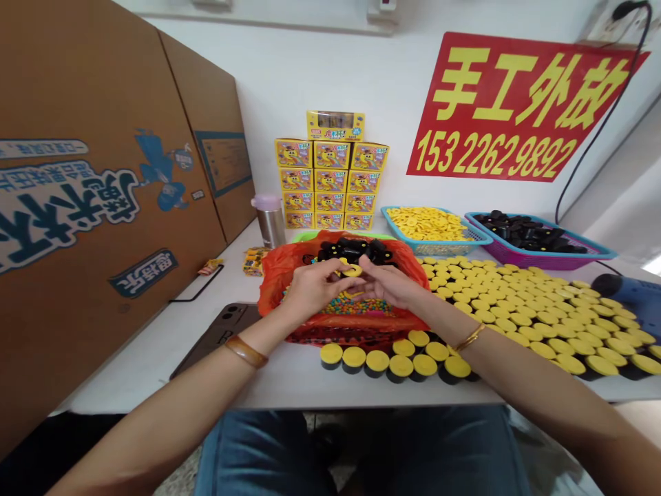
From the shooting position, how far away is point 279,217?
609mm

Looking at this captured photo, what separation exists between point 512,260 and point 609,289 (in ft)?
0.64

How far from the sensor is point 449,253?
631 millimetres

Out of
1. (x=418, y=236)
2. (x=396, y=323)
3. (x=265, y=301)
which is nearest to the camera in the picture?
(x=396, y=323)

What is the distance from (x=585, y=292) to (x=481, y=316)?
29.8 cm

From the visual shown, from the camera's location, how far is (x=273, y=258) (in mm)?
452

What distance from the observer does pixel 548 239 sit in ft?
2.03

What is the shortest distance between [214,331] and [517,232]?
87.5 centimetres

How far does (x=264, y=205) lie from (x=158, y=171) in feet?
0.72

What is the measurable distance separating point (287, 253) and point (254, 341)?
0.25 m

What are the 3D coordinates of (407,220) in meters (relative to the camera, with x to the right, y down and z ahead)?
(0.251, -0.117, 0.688)

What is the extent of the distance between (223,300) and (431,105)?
92.0 centimetres

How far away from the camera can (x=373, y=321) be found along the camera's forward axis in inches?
12.03

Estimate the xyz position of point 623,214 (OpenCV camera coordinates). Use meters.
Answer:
(1.051, -0.160, 0.708)

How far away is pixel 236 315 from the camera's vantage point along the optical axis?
0.41 m

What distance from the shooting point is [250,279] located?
1.721 ft

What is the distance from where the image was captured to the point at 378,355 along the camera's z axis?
0.30 metres

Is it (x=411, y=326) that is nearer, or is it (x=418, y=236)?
(x=411, y=326)

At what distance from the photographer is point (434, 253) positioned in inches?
24.54

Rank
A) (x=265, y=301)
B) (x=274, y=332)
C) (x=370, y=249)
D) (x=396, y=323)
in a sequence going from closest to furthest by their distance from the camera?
1. (x=274, y=332)
2. (x=396, y=323)
3. (x=265, y=301)
4. (x=370, y=249)

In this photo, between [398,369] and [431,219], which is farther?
[431,219]

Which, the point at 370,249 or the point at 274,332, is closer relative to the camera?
the point at 274,332

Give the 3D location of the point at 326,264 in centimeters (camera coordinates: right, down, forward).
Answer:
(-0.5, 2.9, 28.9)
